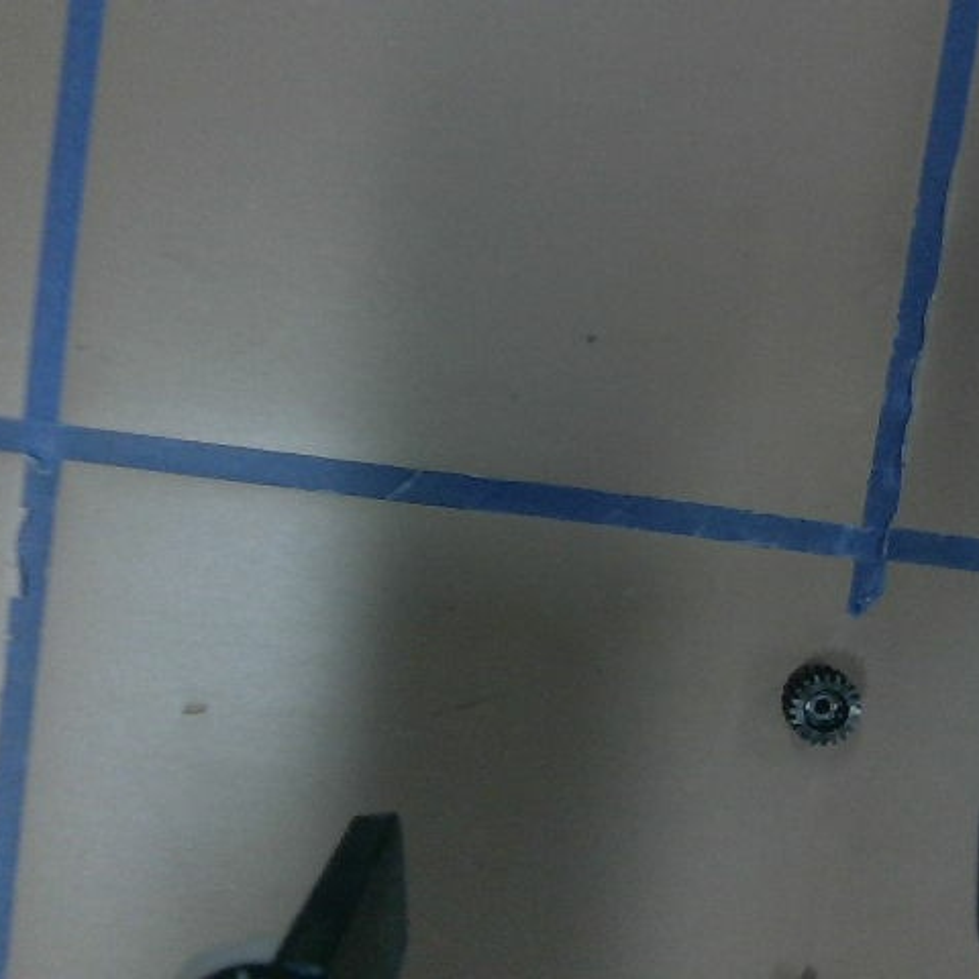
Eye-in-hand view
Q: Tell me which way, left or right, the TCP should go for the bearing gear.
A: right
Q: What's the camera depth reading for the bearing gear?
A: 28.2 centimetres
